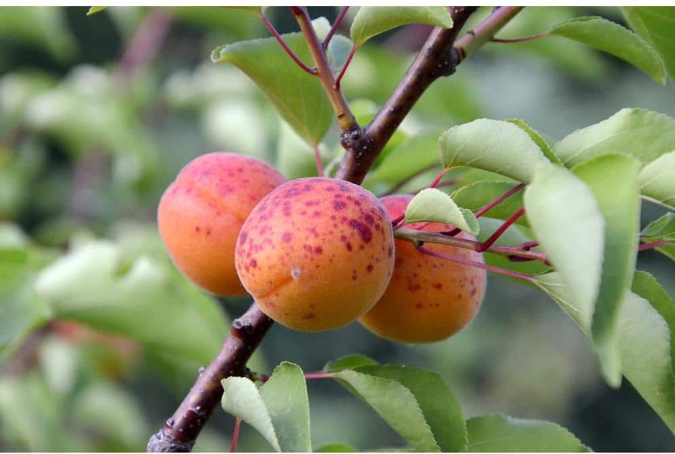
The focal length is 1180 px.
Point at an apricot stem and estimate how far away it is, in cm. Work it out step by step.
Pixel: (476, 264)
Opposite edges: (417, 249), (533, 280)
Size in the image = √((533 − 417)² + (280 − 249)²) = 120 px
Real size ≈ 3.8 cm
Depth = focal length × real size / size in the image = 1180 × 3.8 / 120 = 37.4 cm
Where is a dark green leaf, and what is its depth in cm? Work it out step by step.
Pixel: (615, 43)
Opposite edges: (565, 21), (665, 67)
Size in the image = √((665 − 565)² + (67 − 21)²) = 110 px
Real size ≈ 3.7 cm
Depth = focal length × real size / size in the image = 1180 × 3.7 / 110 = 39.7 cm
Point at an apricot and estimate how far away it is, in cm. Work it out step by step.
Pixel: (316, 253)
Opposite edges: (246, 288), (387, 216)
Size in the image = √((387 − 246)² + (288 − 216)²) = 158 px
Real size ≈ 4.8 cm
Depth = focal length × real size / size in the image = 1180 × 4.8 / 158 = 35.8 cm
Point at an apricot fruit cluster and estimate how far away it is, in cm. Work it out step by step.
Pixel: (314, 252)
Opposite edges: (160, 201), (478, 306)
Size in the image = √((478 − 160)² + (306 − 201)²) = 335 px
Real size ≈ 10.7 cm
Depth = focal length × real size / size in the image = 1180 × 10.7 / 335 = 37.7 cm
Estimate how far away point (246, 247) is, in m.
0.364
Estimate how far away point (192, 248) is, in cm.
41.4
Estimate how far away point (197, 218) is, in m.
0.413
